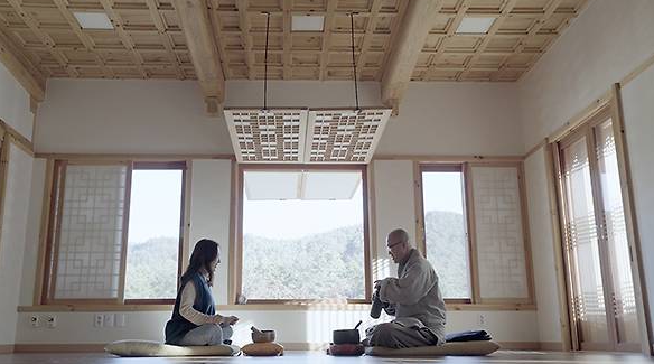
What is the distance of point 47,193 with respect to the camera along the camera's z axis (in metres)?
6.33

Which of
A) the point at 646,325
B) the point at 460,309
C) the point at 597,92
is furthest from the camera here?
the point at 460,309

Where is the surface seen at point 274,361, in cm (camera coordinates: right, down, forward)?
(-30, 102, 331)

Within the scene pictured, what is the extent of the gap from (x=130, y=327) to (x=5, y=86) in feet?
8.95

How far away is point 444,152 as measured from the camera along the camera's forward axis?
674 cm

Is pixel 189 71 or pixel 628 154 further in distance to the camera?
pixel 189 71

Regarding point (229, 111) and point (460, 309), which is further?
point (460, 309)

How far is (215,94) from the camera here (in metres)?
6.36

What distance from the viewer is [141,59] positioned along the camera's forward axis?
626cm

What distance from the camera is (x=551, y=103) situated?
20.2 ft

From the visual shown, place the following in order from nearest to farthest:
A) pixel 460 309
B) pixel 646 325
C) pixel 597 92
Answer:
pixel 646 325
pixel 597 92
pixel 460 309

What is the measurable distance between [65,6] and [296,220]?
3.24 m

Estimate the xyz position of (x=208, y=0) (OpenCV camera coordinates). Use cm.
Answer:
(-103, -157, 507)

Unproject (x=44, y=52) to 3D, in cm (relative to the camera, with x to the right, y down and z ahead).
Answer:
(-295, -135, 604)

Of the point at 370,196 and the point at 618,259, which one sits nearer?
the point at 618,259

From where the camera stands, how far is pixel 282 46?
5.99 m

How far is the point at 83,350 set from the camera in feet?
19.4

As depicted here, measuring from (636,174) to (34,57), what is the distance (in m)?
5.84

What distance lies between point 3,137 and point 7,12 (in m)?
1.23

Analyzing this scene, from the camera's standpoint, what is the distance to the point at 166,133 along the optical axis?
661 centimetres

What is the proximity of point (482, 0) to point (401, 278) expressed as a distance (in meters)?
2.60

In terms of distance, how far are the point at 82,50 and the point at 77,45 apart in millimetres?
107

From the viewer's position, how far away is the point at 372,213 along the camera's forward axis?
6.51 metres
